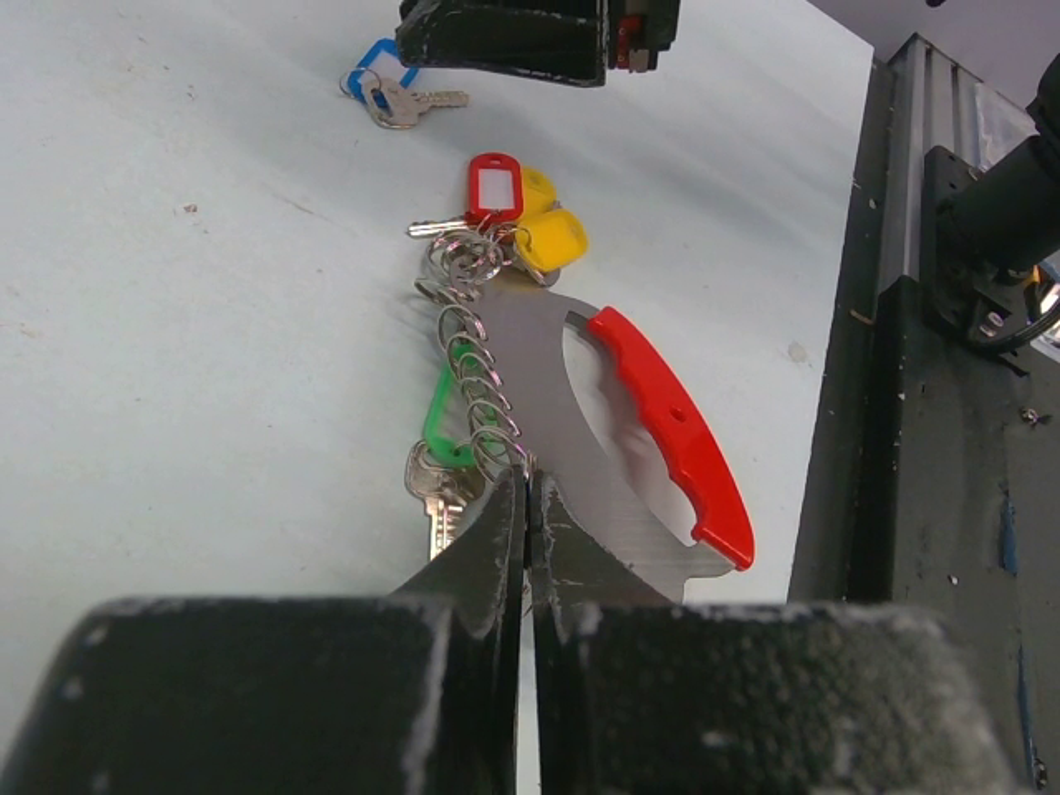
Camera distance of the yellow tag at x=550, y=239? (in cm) 25.9 cm.
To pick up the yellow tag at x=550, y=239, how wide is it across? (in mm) 24 mm.
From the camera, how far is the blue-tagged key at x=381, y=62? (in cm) 29.2 cm.
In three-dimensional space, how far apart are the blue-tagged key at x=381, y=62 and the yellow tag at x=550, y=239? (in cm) 12.2 cm.
